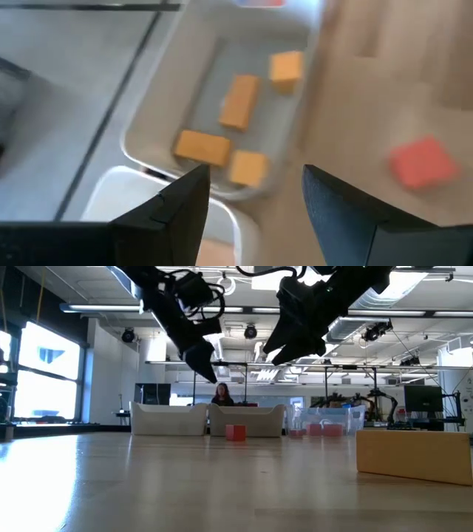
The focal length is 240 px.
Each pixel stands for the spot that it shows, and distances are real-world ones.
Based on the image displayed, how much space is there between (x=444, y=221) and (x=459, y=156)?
0.053 m

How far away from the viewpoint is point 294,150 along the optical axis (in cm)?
24.1

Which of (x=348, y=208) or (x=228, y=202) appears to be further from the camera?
(x=228, y=202)

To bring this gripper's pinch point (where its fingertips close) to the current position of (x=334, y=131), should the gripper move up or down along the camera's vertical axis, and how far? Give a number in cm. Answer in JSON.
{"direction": "up", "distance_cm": 2.2}

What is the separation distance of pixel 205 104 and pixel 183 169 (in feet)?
0.272

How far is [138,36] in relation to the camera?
6.208ft

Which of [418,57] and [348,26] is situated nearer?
[418,57]

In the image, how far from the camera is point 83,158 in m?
1.616

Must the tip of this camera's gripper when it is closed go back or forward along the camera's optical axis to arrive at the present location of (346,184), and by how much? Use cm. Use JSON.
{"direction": "back", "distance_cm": 2.6}

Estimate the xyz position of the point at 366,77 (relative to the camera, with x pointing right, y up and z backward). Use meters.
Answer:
(0.129, 0.058, -0.239)

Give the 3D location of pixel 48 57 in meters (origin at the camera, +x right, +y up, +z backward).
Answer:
(-1.836, 0.754, -2.288)

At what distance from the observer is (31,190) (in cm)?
169.8

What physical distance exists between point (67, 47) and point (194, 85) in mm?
2600

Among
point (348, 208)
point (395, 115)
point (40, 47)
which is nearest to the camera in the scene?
point (348, 208)

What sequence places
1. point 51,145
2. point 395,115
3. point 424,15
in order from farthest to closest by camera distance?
point 51,145 > point 424,15 > point 395,115

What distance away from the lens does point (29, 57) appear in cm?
240.9

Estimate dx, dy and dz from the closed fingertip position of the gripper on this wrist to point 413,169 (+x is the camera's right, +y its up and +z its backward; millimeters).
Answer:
(118, -6, -63)

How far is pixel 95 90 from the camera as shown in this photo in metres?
1.845

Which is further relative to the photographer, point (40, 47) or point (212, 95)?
point (40, 47)

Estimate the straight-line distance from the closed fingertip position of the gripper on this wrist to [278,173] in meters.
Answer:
0.129

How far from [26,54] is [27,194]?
162.6cm

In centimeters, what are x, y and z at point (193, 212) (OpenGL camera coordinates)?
(-1.5, -2.5, -7.8)

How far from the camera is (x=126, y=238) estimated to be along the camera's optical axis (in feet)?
0.131

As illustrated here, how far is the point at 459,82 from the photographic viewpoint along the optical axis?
0.208 metres

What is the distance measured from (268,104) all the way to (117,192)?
17.7 centimetres

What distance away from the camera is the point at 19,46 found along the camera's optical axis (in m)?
2.576

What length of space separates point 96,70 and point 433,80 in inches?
87.47
